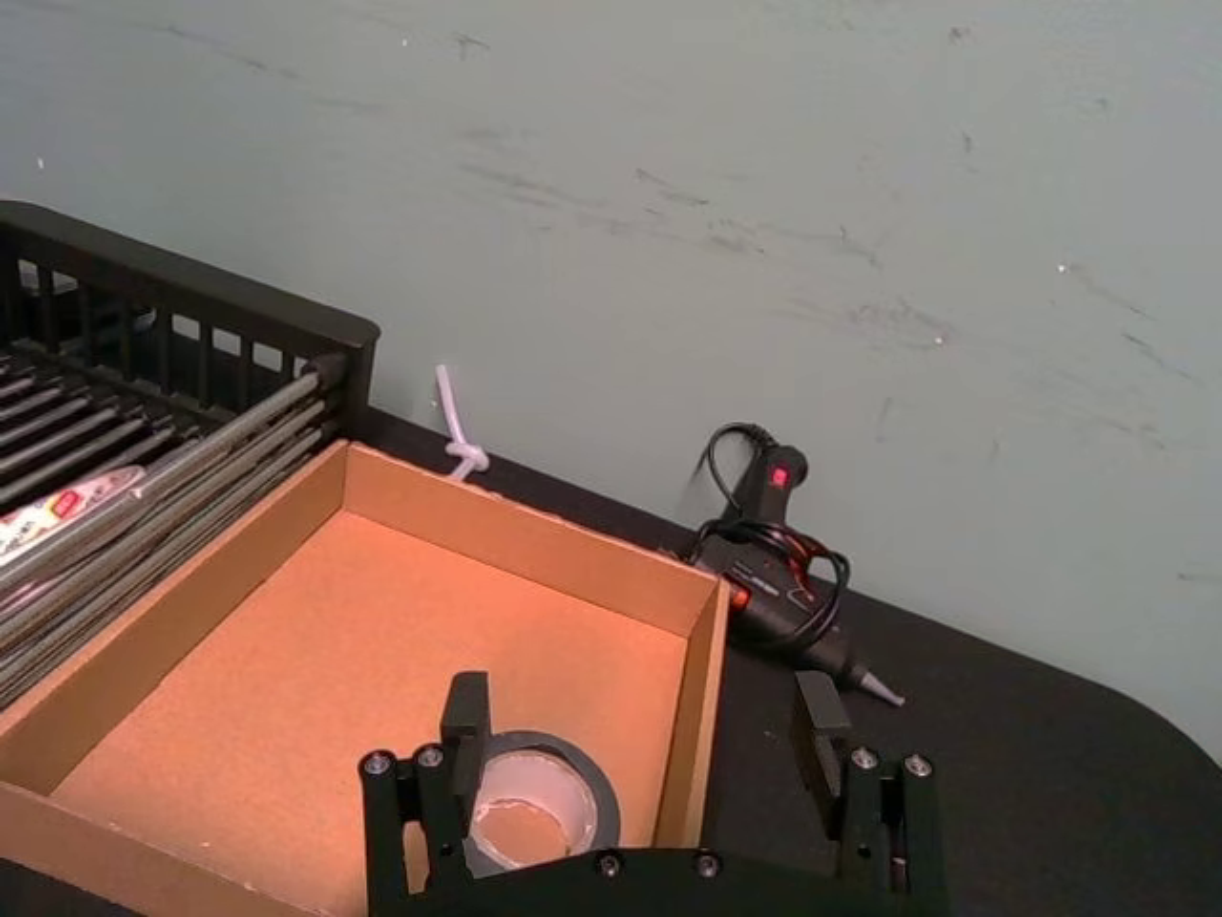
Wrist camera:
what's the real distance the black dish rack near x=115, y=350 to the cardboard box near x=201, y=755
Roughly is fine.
roughly 26 cm
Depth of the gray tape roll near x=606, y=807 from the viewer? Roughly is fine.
roughly 24 cm
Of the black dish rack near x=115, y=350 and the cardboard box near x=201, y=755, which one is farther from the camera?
the black dish rack
